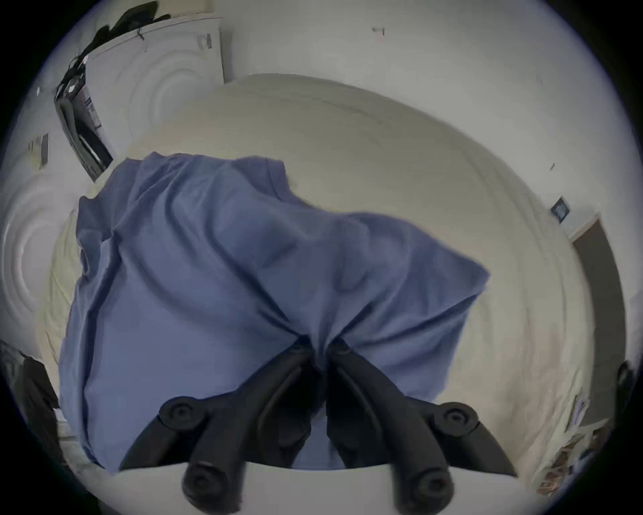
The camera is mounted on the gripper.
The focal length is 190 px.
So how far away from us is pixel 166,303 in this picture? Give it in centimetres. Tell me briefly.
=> It's roughly 11.7 cm from the lens.
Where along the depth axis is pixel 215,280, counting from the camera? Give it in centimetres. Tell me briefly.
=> 12.7 cm or so.
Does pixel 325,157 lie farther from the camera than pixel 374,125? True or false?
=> false
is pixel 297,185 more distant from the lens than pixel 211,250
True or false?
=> true
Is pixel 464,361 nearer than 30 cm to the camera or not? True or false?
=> true
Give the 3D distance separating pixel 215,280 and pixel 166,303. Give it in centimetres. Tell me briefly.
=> They're about 5.0 cm apart.
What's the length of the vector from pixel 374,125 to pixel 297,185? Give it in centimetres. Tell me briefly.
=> Close to 23.7 cm.
